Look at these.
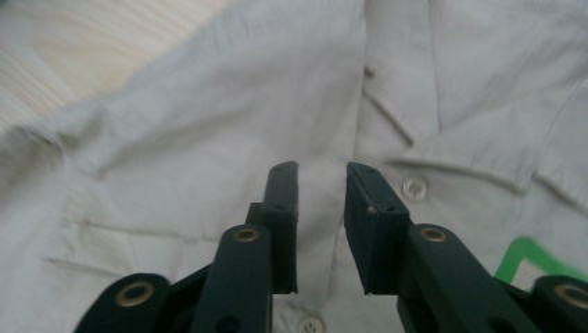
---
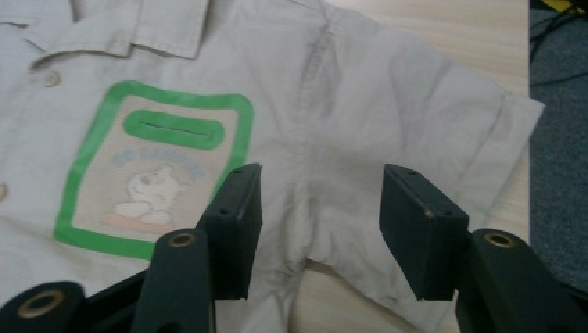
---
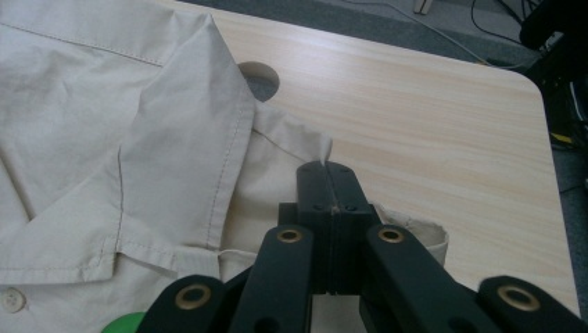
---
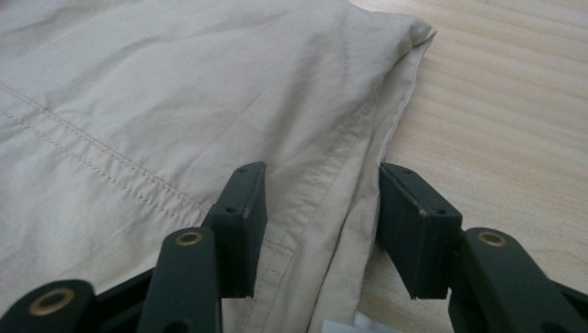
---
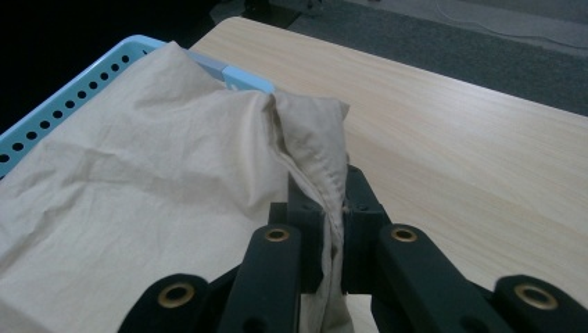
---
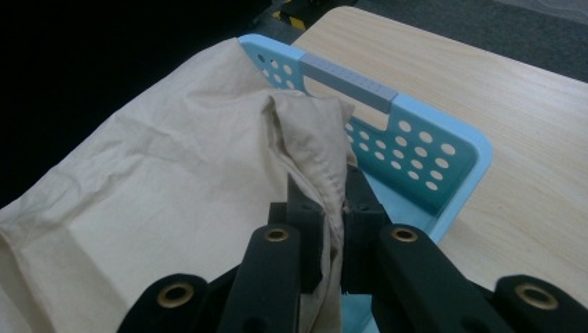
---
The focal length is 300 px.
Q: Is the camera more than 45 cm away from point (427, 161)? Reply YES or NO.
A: NO.
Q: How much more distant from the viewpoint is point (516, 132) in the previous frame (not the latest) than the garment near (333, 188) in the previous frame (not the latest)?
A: 19.5 cm.
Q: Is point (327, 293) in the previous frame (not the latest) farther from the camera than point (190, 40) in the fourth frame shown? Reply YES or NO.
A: NO.
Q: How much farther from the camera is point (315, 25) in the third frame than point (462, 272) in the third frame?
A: 114.2 cm.
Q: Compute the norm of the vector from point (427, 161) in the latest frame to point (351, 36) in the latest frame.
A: 20.7 cm.
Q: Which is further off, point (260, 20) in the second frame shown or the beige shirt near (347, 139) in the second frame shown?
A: Point (260, 20) in the second frame shown.
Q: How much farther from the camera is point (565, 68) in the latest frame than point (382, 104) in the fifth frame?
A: 71.4 cm.
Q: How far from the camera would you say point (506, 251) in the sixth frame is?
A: 21.0 cm.
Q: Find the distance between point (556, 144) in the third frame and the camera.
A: 105.5 cm.
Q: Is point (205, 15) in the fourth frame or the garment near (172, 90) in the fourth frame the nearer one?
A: The garment near (172, 90) in the fourth frame.
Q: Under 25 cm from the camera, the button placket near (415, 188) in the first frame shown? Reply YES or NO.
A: YES.
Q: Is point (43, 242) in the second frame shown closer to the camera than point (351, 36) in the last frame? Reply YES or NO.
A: YES.
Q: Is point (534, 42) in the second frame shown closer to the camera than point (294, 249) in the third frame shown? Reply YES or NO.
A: NO.
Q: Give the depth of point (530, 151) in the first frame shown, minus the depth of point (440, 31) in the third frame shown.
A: -121.2 cm.
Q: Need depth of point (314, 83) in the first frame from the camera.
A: 12.7 cm.
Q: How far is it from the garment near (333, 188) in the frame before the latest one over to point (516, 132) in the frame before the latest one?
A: 28.2 cm.
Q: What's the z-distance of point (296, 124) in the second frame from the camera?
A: 18.0 cm.
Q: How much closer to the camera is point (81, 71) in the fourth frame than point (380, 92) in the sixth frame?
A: 7.5 cm.
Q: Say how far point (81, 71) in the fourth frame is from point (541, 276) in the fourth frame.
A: 15.7 cm.
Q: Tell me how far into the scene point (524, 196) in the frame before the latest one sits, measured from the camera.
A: 25.1 cm.
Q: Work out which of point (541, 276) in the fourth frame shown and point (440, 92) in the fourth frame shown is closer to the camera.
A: Point (541, 276) in the fourth frame shown.
